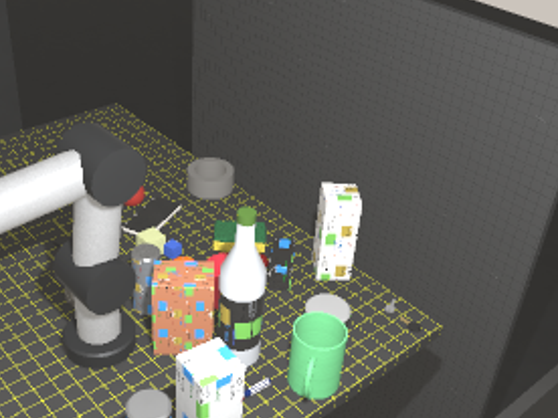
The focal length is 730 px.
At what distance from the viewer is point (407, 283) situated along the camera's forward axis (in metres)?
1.843

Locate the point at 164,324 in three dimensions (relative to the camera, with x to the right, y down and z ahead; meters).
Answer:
(-0.194, 0.196, 1.239)

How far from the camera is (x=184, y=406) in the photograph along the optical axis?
3.431 ft

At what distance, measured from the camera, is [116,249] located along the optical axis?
45.73 inches

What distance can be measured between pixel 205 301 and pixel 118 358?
18.3 centimetres

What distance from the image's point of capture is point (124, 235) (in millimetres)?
1557

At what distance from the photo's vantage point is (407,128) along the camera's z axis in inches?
65.83

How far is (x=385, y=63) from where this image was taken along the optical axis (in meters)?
1.656

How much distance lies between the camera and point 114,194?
1.078 metres

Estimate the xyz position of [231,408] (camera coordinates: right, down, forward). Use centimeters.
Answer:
(-6.8, 28.5, 104.2)

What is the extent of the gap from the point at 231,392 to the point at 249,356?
0.240 m

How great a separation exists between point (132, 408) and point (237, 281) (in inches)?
10.20

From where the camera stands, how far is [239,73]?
6.762ft

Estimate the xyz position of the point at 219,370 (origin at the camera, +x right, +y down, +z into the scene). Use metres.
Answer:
(-0.082, 0.221, 1.001)

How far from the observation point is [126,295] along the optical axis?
1.199 m

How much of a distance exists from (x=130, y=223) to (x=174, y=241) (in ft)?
0.440
